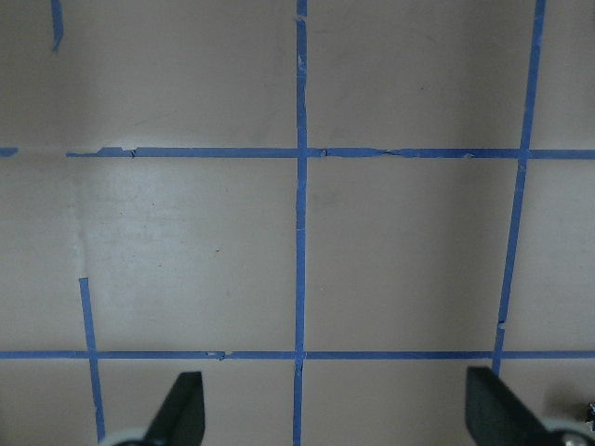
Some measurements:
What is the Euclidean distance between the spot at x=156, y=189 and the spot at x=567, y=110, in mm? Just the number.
448
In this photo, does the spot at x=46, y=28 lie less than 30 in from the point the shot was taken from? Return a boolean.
True
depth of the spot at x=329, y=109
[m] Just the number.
0.454
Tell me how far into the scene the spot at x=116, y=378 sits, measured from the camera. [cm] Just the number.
52.5
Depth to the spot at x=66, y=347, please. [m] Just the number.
0.515
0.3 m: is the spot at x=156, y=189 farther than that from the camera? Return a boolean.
True
